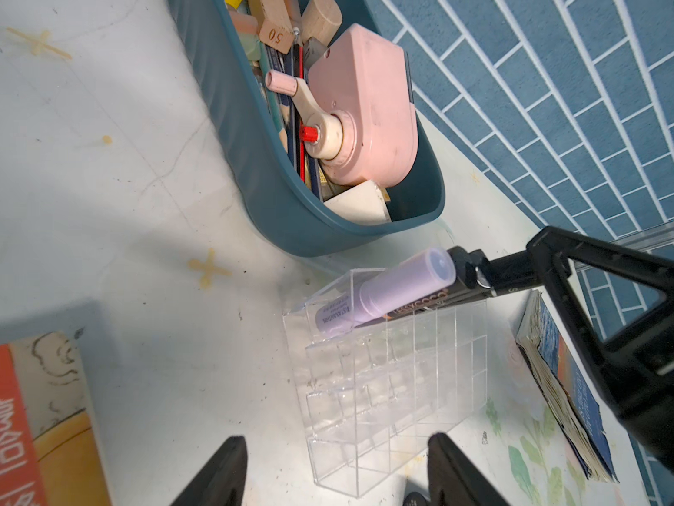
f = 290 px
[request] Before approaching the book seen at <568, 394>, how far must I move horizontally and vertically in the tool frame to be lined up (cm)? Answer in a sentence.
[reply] It's 28.9cm to the right and 20.2cm down.
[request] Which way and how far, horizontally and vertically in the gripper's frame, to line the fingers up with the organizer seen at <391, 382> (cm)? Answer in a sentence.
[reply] Move 4.1cm to the right and 8.1cm down.
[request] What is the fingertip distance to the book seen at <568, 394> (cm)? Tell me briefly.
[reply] Approximately 40.5cm.
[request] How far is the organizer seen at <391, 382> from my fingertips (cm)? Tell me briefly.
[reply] Looks like 13.6cm.
